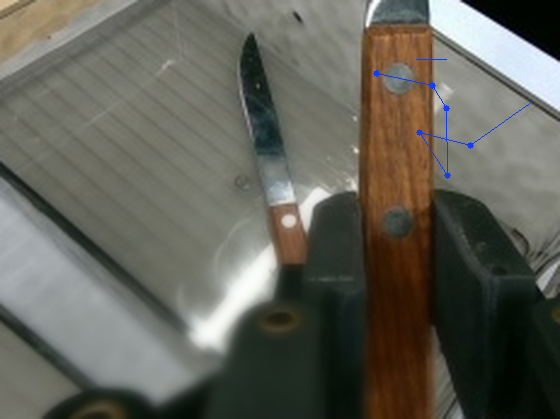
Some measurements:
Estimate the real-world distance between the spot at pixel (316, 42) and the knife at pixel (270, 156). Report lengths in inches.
About 2.5 inches.
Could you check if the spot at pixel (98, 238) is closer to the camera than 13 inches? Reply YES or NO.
YES.
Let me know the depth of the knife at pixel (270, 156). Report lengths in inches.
About 10.3 inches.
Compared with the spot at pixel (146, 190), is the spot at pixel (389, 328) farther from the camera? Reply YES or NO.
NO.
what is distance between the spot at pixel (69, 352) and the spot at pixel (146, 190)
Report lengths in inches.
About 3.0 inches.
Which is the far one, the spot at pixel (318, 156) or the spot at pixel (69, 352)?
The spot at pixel (318, 156).
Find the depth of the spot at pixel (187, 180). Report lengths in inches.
About 10.1 inches.
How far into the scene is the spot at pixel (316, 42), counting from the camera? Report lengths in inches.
About 10.6 inches.
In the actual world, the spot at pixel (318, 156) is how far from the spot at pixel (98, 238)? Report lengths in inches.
About 4.3 inches.
